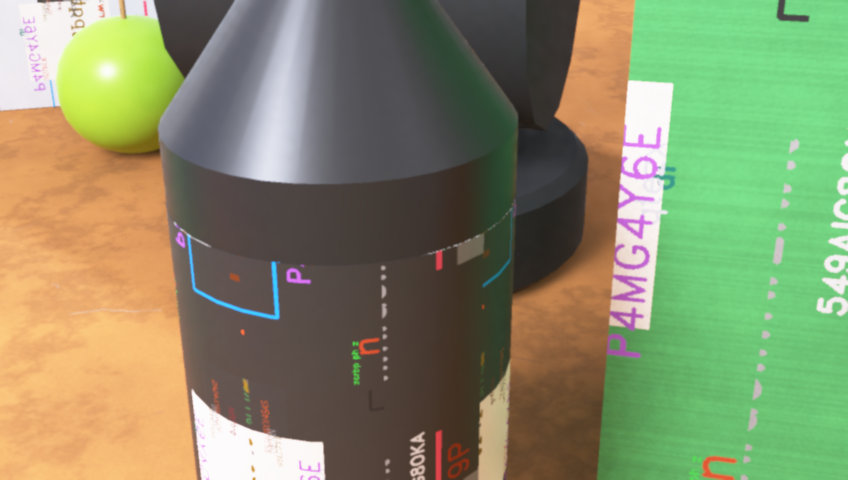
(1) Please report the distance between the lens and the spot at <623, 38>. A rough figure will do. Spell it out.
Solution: six hundred fifty-seven millimetres
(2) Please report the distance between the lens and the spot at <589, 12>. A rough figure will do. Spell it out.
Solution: seven hundred fourteen millimetres
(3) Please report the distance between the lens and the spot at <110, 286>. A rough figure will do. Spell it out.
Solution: three hundred seventy-five millimetres
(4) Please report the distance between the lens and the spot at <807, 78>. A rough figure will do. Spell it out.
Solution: two hundred fourteen millimetres
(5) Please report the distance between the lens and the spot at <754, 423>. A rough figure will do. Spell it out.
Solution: two hundred forty-eight millimetres
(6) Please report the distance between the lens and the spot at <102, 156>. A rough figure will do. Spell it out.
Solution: four hundred eighty-five millimetres
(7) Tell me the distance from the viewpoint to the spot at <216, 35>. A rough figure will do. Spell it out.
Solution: two hundred one millimetres
